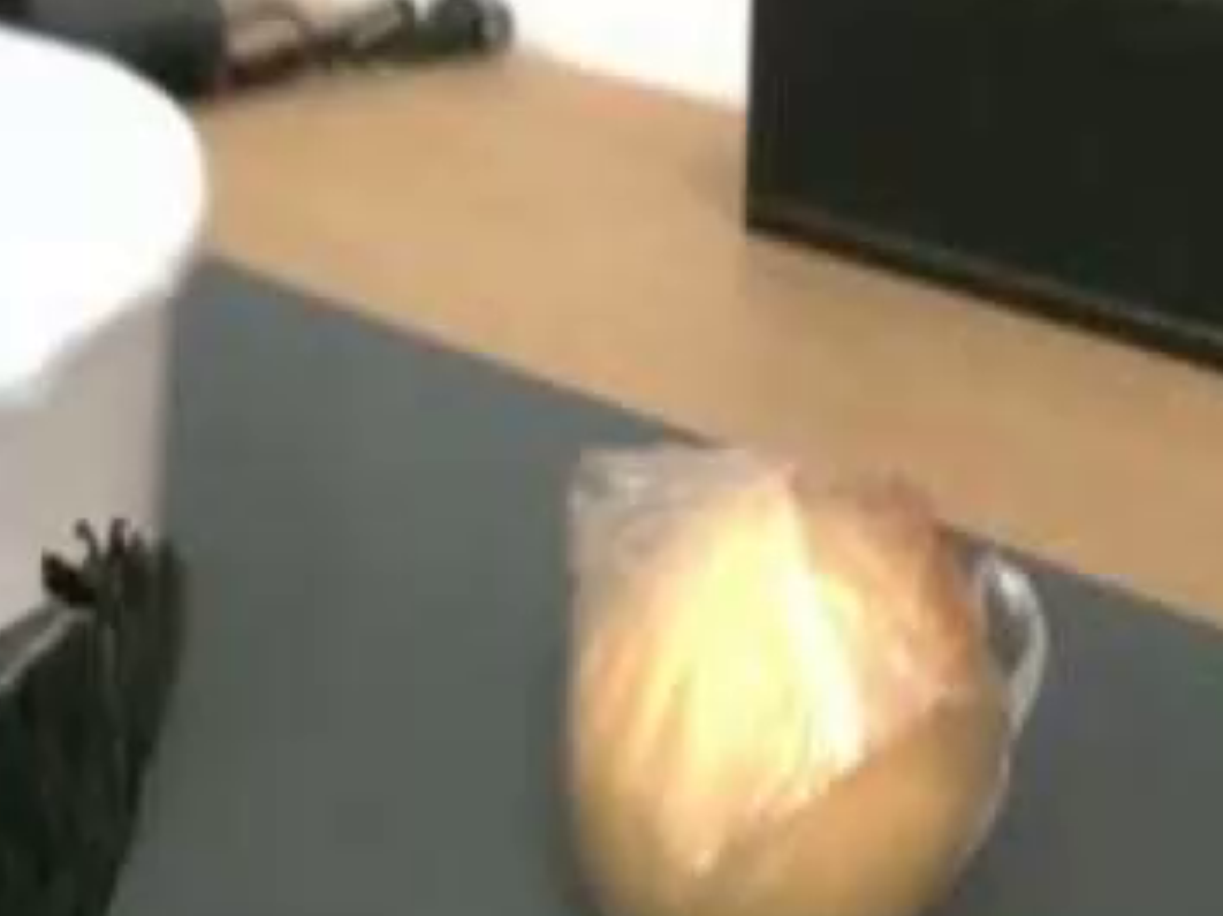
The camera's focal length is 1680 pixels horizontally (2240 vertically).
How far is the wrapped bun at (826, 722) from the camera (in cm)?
30.3
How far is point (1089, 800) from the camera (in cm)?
35.7
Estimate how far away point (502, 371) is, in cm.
51.2
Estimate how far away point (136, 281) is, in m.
0.265
